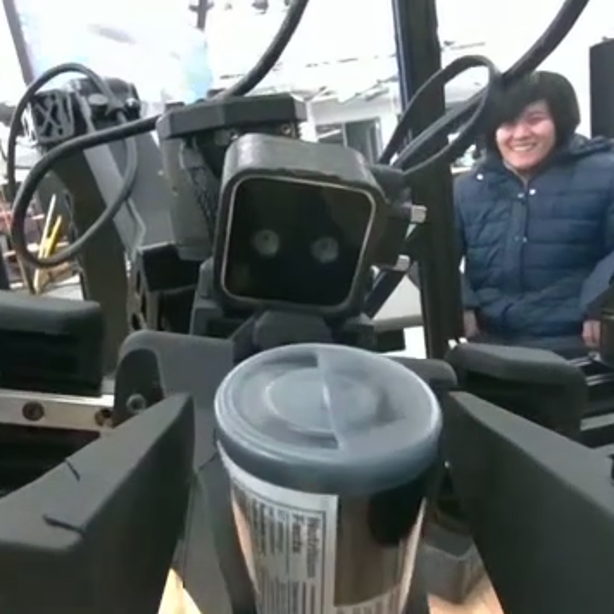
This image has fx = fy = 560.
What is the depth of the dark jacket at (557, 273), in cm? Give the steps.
Physical size ≈ 39.4 cm
Edge pixels: (548, 167), (563, 335)
Size in pixels = √((563 - 548)² + (335 - 167)²) = 169 px
Depth = focal length · physical size / size in pixels = 560 · 39.4 / 169 = 130.6 cm
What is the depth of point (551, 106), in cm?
121.3
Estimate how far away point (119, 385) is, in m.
0.145
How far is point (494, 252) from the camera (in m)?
1.369
